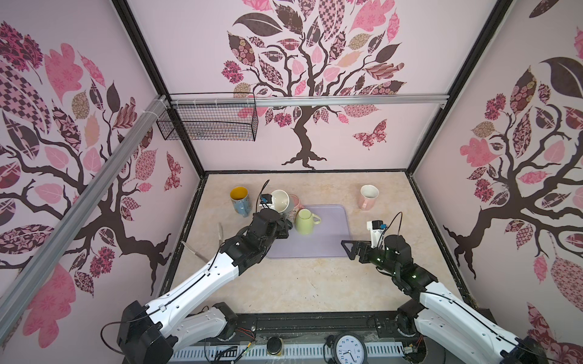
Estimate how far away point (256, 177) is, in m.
1.23
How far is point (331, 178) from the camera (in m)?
1.21
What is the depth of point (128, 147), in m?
0.70
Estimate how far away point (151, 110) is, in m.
0.82
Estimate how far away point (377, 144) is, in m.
1.17
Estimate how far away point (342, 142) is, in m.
1.15
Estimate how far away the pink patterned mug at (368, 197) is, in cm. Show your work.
Edges: (364, 210), (371, 184)
Real span ≈ 12.8 cm
Apparent span = √((371 - 364)² + (210 - 184)²) = 27 px
Focal length ≈ 220 px
Depth = focal length × real span / apparent span = 220 × 12.8 / 27 = 104.3 cm
